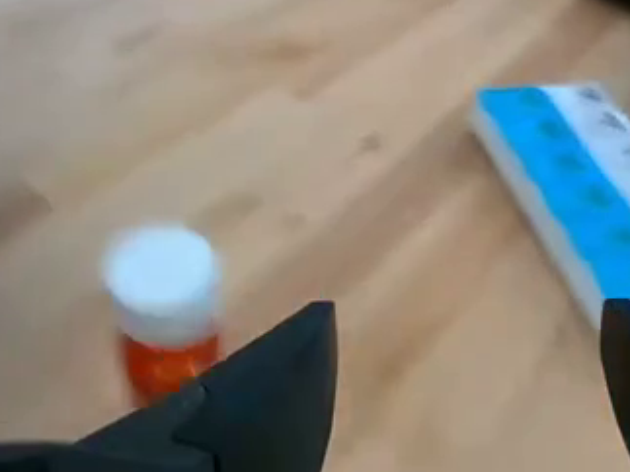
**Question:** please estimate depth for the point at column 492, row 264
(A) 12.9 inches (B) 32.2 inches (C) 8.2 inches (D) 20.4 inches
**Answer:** (A)

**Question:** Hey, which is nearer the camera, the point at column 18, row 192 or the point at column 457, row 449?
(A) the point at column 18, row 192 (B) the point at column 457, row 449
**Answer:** (B)

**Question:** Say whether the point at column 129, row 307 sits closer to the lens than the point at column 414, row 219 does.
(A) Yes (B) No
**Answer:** (A)

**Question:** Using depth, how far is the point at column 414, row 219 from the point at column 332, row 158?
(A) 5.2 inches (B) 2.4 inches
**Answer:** (B)

